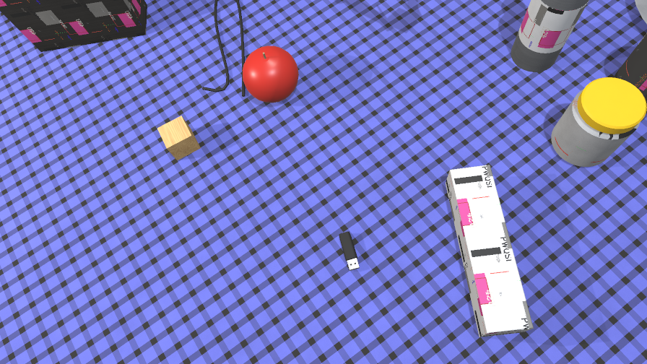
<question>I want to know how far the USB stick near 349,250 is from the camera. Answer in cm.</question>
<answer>around 56.1 cm</answer>
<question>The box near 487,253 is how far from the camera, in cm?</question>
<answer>around 51.2 cm</answer>
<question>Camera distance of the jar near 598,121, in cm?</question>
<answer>around 50.2 cm</answer>
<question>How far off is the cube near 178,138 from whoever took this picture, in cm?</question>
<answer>around 61.6 cm</answer>
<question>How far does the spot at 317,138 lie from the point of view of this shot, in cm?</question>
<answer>around 63.6 cm</answer>
